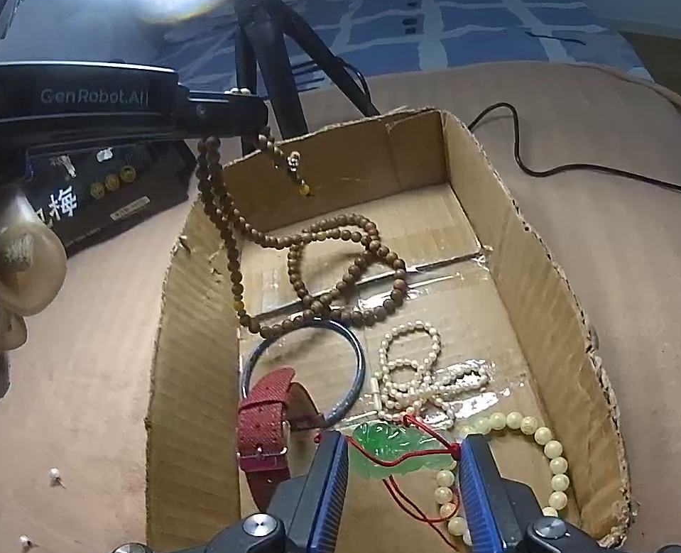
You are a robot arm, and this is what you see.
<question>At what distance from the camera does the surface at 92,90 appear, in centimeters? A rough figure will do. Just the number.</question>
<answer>9</answer>
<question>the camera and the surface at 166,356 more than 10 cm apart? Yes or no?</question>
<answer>yes</answer>
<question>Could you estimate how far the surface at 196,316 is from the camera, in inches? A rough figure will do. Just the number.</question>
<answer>9</answer>
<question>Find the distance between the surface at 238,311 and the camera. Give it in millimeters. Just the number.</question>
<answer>262</answer>
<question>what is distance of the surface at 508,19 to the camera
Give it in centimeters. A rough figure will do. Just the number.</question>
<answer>54</answer>
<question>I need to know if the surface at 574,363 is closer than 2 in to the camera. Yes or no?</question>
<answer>no</answer>
